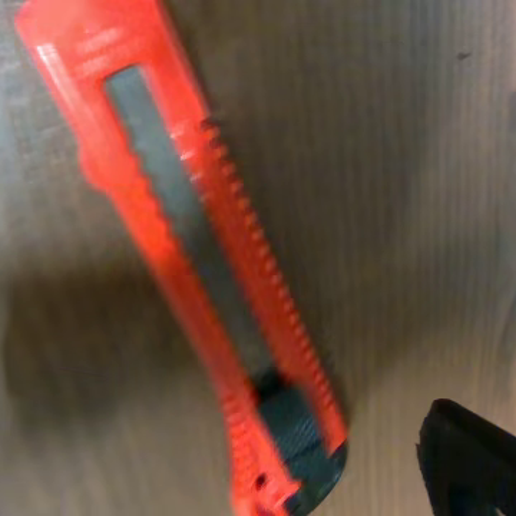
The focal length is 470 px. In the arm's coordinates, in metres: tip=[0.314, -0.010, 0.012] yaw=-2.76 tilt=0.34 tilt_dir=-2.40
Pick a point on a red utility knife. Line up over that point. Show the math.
Red utility knife: pixel (101, 42)
Where the gripper would land: (167, 361)
Error right in the image: about -0.013 m
Error up in the image: about 0.072 m
Image right, in the arm's axes = (cos(yaw), sin(yaw)) = (cos(-2.76), sin(-2.76)) = (-0.928, -0.372)
Image up, in the arm's axes = (-sin(yaw), cos(yaw)) = (0.372, -0.928)
Move = error right * image right + error up * image up = -0.013 * (-0.928, -0.372) + 0.072 * (0.372, -0.928) = (0.039, -0.062) m
New position = tip + move = (0.314, -0.010) + (0.039, -0.062) = (0.353, -0.072) m
Distance to move = sqrt(0.039^2 + (-0.062)^2) = 0.073 m
Lined up to begin with (within 0.02 m)? 0.073 >= 0.02, so no
